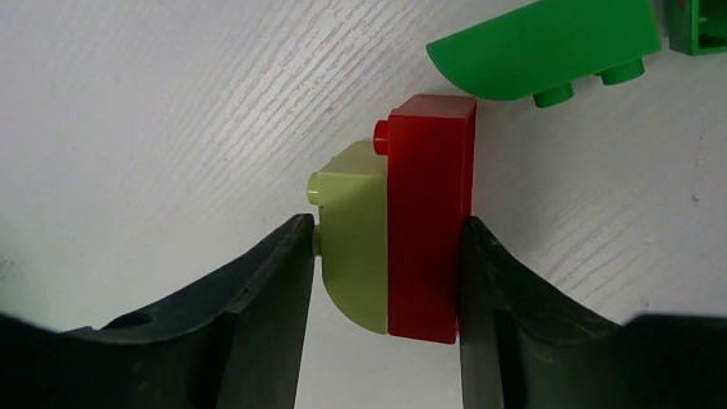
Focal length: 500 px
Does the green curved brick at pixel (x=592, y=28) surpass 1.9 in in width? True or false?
False
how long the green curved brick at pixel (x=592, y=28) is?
Measured along its longest side, the green curved brick at pixel (x=592, y=28) is about 1.7 in.
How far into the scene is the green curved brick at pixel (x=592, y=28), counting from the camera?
The distance from the camera to the green curved brick at pixel (x=592, y=28) is 4.2 in.
